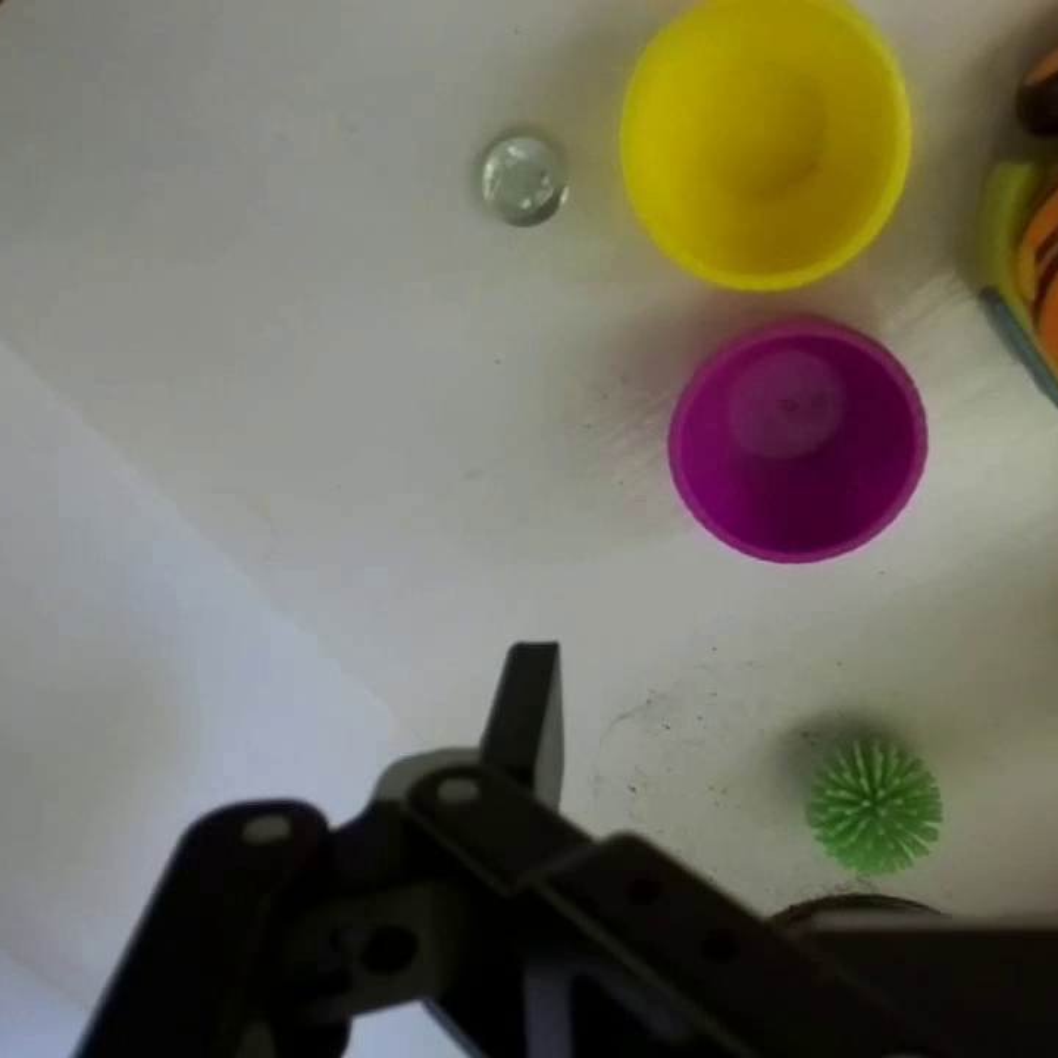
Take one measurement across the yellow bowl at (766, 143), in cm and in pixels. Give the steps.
Physical size ≈ 6.1 cm
Edges: (620, 146), (910, 146)
Apparent size = 910 − 620 = 290 px
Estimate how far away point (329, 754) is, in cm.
30.0
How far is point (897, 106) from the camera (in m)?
0.22
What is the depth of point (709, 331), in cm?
27.8
